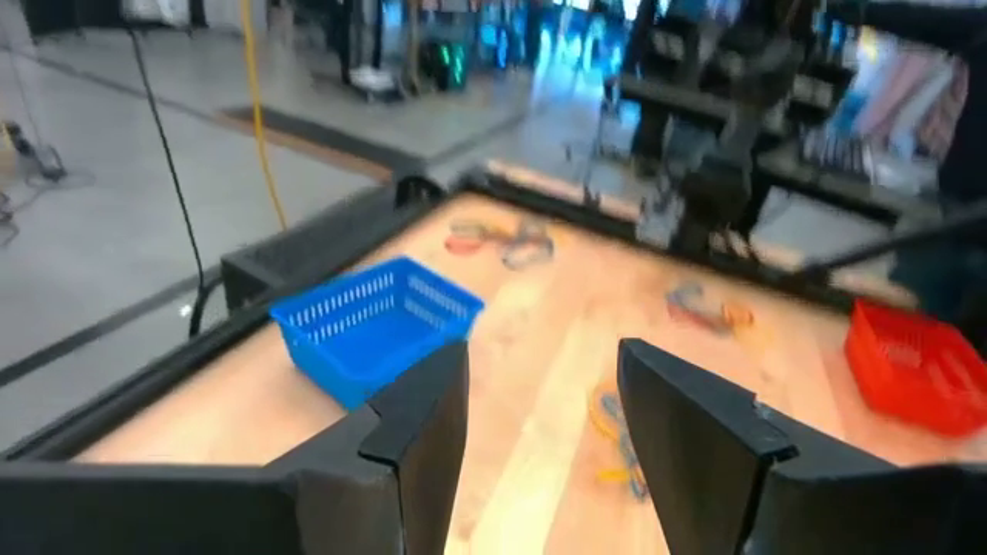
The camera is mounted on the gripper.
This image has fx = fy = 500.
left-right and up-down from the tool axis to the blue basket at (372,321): 13 centimeters left, 15 centimeters down
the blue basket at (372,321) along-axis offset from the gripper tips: 35 centimeters
